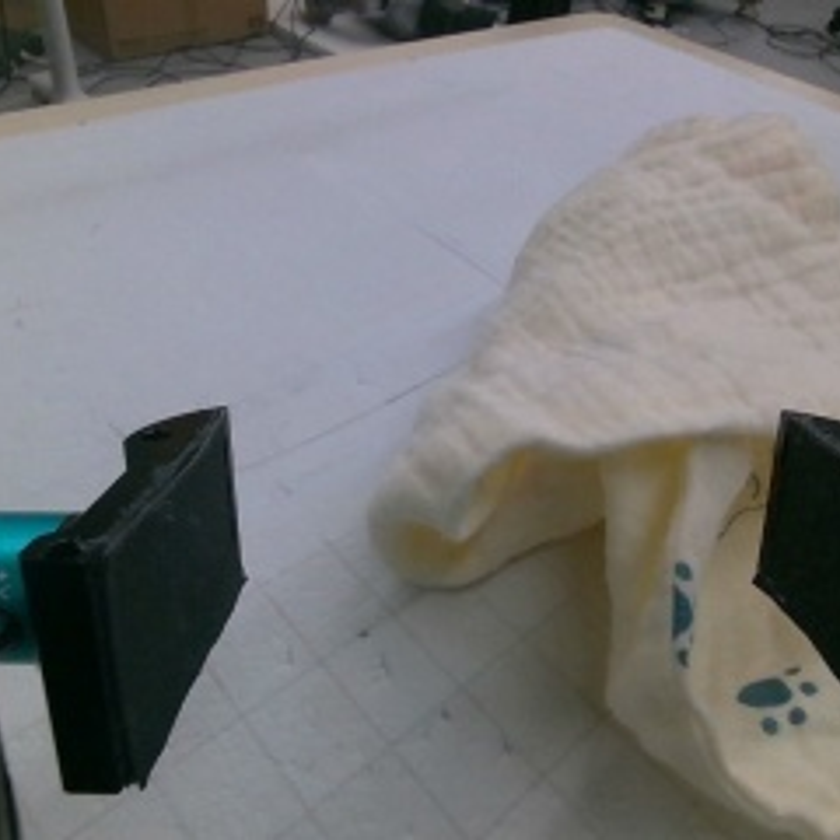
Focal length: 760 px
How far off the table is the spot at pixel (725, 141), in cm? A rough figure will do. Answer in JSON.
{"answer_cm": 7}
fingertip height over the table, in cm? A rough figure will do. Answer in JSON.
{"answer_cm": 7}
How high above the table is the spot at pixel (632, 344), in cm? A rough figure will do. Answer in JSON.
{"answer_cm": 6}
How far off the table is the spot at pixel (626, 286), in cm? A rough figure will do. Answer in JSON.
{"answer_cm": 6}
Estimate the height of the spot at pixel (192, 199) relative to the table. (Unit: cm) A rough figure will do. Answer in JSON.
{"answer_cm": 0}
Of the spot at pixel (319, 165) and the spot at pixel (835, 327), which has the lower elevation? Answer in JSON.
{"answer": "spot at pixel (319, 165)"}
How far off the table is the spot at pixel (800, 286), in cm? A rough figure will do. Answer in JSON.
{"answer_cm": 6}
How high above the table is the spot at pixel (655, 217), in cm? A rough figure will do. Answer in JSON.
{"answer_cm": 6}
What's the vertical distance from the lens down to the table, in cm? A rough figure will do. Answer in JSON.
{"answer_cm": 15}
